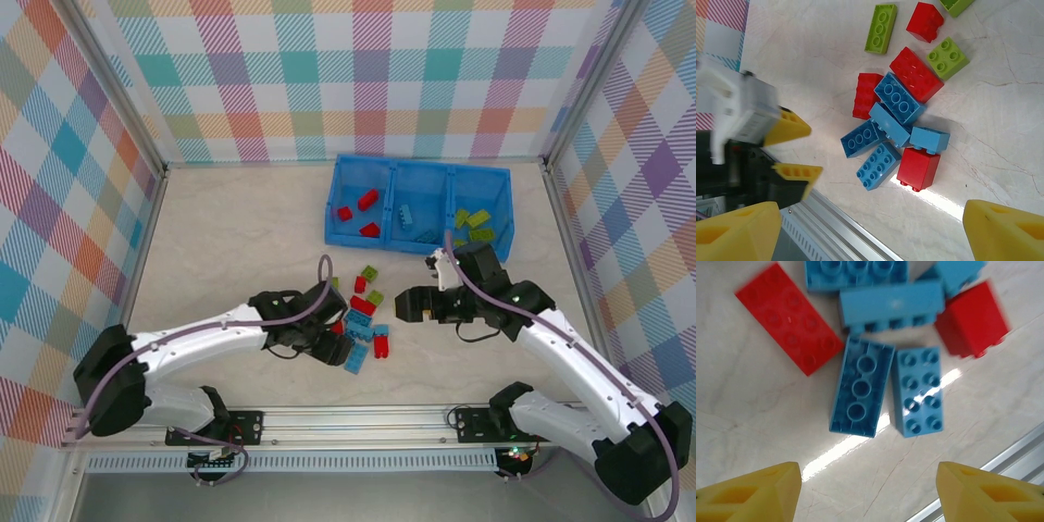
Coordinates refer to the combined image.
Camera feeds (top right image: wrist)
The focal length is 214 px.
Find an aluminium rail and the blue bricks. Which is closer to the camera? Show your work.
Aluminium rail: at (837, 228), depth ≈ 35.1 cm
Blue bricks: at (878, 166), depth ≈ 27.5 cm
Compare the depths: 27.5 < 35.1
Closer: blue bricks
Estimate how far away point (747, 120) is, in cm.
16.7
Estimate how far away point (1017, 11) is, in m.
0.203
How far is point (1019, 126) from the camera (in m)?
0.200
